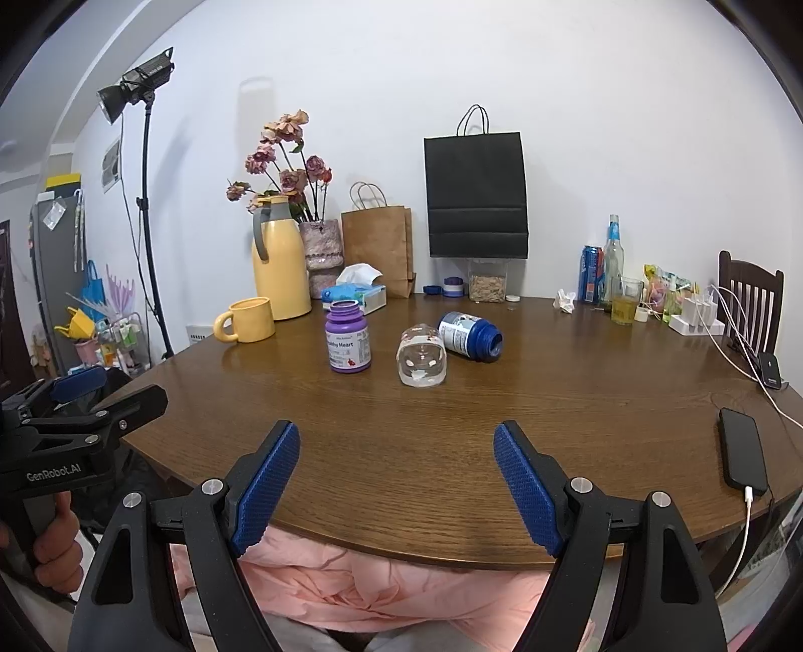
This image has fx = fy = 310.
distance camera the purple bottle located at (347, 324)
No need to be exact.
Roughly 42 cm.
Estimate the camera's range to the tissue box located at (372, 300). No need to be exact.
The tissue box located at (372, 300) sits about 73 cm away.
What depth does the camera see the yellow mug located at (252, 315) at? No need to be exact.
Depth: 58 cm.
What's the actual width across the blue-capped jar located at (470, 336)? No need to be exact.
6 cm
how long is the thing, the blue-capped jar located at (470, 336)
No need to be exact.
About 10 cm, I think.
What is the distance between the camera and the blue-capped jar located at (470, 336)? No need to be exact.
It's 44 cm away.
